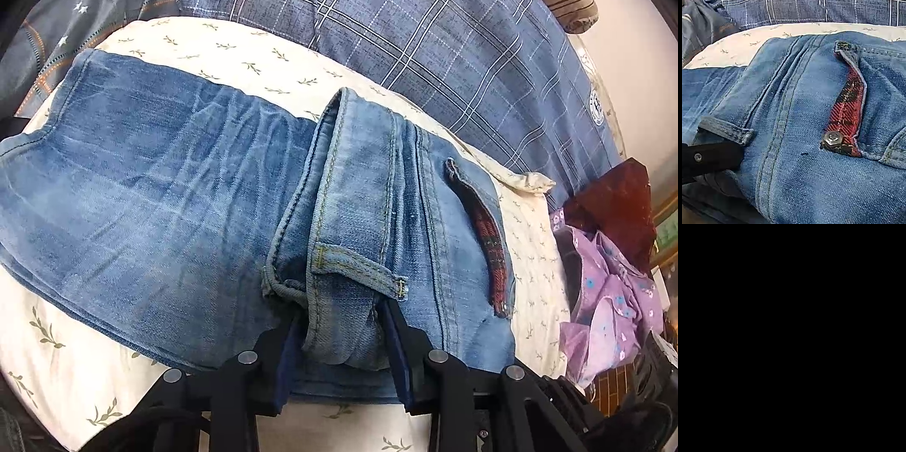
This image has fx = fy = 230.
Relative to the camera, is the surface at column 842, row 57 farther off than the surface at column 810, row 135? yes
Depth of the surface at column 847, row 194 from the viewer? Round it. 10 cm
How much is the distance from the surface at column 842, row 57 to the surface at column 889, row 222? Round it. 13 cm
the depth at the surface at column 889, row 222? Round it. 9 cm
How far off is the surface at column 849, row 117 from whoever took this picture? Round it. 13 cm
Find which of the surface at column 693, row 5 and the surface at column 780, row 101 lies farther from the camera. the surface at column 693, row 5
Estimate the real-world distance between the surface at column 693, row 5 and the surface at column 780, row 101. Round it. 61 cm
